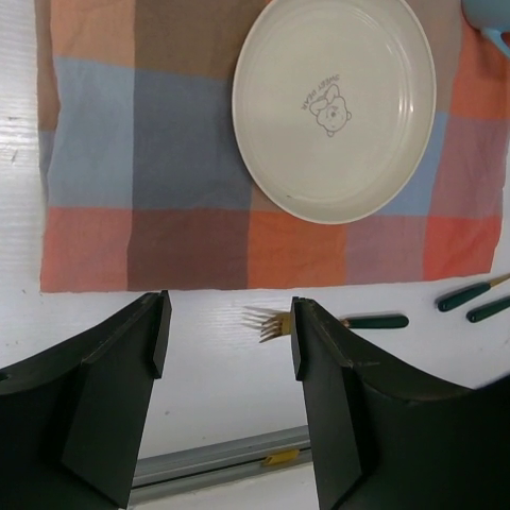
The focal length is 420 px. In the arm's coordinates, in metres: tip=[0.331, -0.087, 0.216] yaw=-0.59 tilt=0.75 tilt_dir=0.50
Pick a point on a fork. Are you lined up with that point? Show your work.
Fork: pixel (377, 322)
Where the gripper would land if lowered vertically: (138, 226)
Error right in the picture ≈ 0.248 m
Error up in the picture ≈ -0.118 m
Picture right, in the arm's axes = (cos(yaw), sin(yaw)) = (cos(-0.59), sin(-0.59)) = (0.831, -0.556)
Picture up, in the arm's axes = (-sin(yaw), cos(yaw)) = (0.556, 0.831)
Move = error right × picture right + error up × picture up = 0.248 × (0.831, -0.556) + (-0.118) × (0.556, 0.831) = (0.140, -0.236) m
Target = tip + move = (0.331, -0.087) + (0.140, -0.236) = (0.471, -0.323) m
Distance to move = √(0.140² + (-0.236)²) = 0.274 m
Lined up (within 0.02 m)? 0.274 ≥ 0.02, so no
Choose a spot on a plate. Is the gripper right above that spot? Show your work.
Plate: pixel (335, 106)
Where the gripper would land if lowered vertically: (138, 226)
Error right in the picture ≈ 0.173 m
Error up in the picture ≈ 0.097 m
Picture right, in the arm's axes = (cos(yaw), sin(yaw)) = (cos(-0.59), sin(-0.59)) = (0.831, -0.556)
Picture up, in the arm's axes = (-sin(yaw), cos(yaw)) = (0.556, 0.831)
Move = error right × picture right + error up × picture up = 0.173 × (0.831, -0.556) + 0.097 × (0.556, 0.831) = (0.198, -0.016) m
Target = tip + move = (0.331, -0.087) + (0.198, -0.016) = (0.529, -0.103) m
Distance to move = √(0.198² + (-0.016)²) = 0.199 m
Lined up (within 0.02 m)? 0.199 ≥ 0.02, so no
